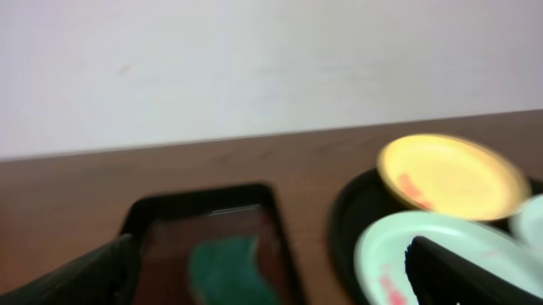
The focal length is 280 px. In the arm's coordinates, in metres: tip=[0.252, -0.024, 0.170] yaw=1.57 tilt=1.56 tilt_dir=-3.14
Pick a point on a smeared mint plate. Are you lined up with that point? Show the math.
Smeared mint plate: at (395, 255)
Spot straight below the gripper: below the image
Offset right in the image ≈ 0.133 m
Offset up in the image ≈ 0.154 m
Image right, in the arm's axes = (cos(yaw), sin(yaw)) = (cos(1.57), sin(1.57)) = (0.001, 1.000)
Image up, in the arm's axes = (-sin(yaw), cos(yaw)) = (-1.000, 0.001)
Move = offset right × image right + offset up × image up = 0.133 × (0.001, 1.000) + 0.154 × (-1.000, 0.001) = (-0.154, 0.133) m
Goal = tip + move = (0.252, -0.024) + (-0.154, 0.133) = (0.098, 0.109) m
Distance to move = √((-0.154)² + 0.133²) = 0.203 m
Lined up (within 0.02 m)? 0.203 ≥ 0.02, so no
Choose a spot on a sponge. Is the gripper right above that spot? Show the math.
Sponge: at (224, 271)
Spot straight below the gripper: below the image
Offset right in the image ≈ -0.053 m
Offset up in the image ≈ 0.118 m
Image right, in the arm's axes = (cos(yaw), sin(yaw)) = (cos(1.57), sin(1.57)) = (0.001, 1.000)
Image up, in the arm's axes = (-sin(yaw), cos(yaw)) = (-1.000, 0.001)
Move = offset right × image right + offset up × image up = -0.053 × (0.001, 1.000) + 0.118 × (-1.000, 0.001) = (-0.118, -0.053) m
Goal = tip + move = (0.252, -0.024) + (-0.118, -0.053) = (0.134, -0.077) m
Distance to move = √((-0.118)² + (-0.053)²) = 0.129 m
Lined up (within 0.02 m)? 0.129 ≥ 0.02, so no
